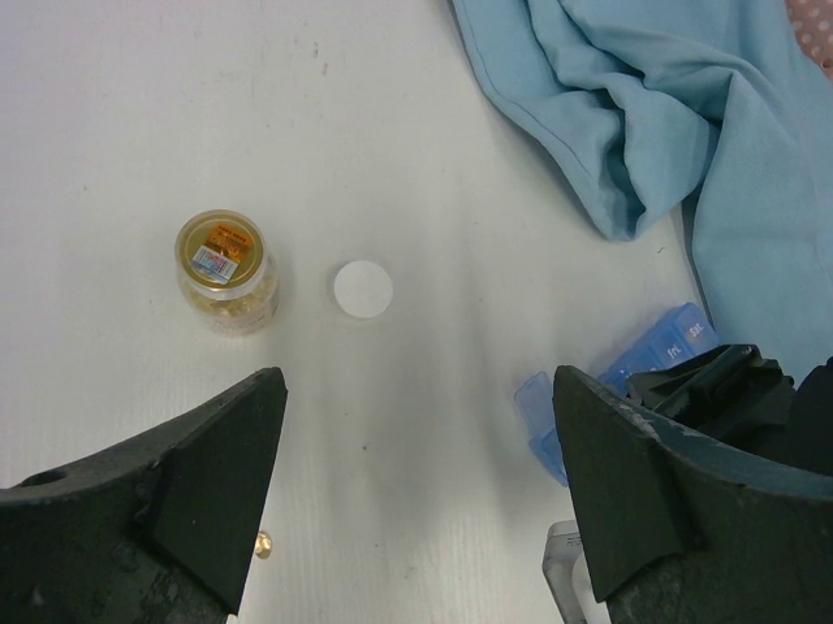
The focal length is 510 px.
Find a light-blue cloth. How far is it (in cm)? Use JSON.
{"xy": [669, 100], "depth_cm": 38.1}
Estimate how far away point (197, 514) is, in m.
0.091
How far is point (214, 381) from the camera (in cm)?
30.3
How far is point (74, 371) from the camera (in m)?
0.285
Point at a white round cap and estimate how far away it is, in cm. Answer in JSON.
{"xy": [362, 286], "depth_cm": 33.9}
